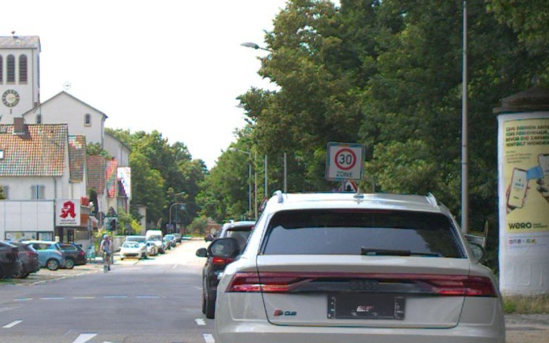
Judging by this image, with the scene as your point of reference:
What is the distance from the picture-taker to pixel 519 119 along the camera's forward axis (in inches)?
1775

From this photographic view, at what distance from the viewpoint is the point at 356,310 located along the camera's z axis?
47.9 ft

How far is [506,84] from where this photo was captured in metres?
51.4

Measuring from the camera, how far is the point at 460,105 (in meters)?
49.7

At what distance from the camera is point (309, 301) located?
14.6 meters

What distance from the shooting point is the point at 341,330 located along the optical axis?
1455cm

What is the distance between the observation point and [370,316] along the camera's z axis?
14.5m

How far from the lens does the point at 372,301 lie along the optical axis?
1460cm
